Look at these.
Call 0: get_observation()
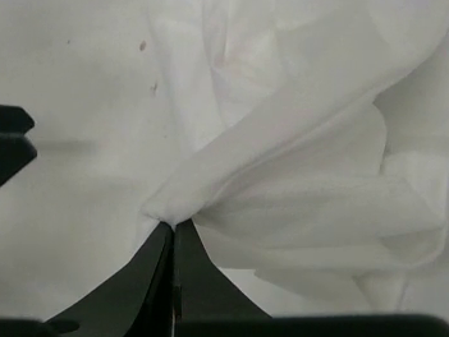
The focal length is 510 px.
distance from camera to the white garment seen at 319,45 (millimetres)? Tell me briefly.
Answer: Looks like 228 millimetres.
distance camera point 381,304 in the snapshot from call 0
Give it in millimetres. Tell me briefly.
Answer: 220 millimetres from the camera.
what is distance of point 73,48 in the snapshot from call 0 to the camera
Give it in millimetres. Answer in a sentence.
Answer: Point 73,48 in the snapshot from call 0 sits about 332 millimetres away.
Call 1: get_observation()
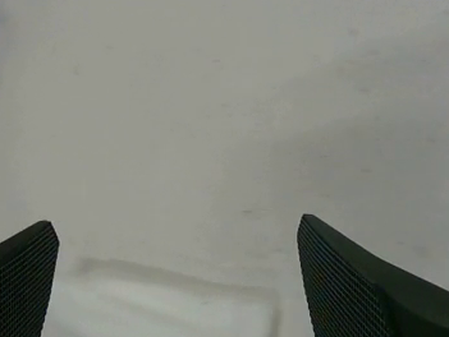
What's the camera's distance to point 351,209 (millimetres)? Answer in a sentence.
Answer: The depth is 272 millimetres.
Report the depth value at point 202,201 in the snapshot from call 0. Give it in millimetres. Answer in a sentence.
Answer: It's roughly 151 millimetres from the lens.
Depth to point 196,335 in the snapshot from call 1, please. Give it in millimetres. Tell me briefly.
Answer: 306 millimetres from the camera.
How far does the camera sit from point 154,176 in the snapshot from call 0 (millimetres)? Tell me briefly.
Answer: 293 millimetres or so.
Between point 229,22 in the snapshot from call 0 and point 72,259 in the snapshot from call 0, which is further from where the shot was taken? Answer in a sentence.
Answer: That would be point 72,259 in the snapshot from call 0.
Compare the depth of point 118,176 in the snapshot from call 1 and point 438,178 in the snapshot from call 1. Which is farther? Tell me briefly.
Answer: Point 118,176 in the snapshot from call 1, by depth.
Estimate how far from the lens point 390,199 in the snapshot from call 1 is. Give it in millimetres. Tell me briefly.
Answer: Maybe 261 millimetres.
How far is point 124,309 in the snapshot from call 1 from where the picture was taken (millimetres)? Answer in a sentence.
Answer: The depth is 346 millimetres.
